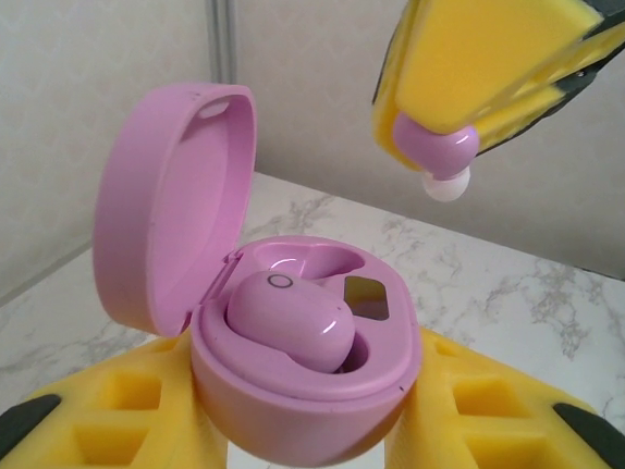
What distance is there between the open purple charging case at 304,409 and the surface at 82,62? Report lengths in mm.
about 589 mm
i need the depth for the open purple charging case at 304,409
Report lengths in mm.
about 58 mm
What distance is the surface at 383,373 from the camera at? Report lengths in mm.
about 65 mm
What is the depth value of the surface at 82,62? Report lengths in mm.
about 515 mm
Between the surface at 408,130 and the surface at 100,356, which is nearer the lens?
the surface at 408,130
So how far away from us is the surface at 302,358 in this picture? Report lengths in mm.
about 65 mm
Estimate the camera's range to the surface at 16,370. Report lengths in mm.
about 423 mm
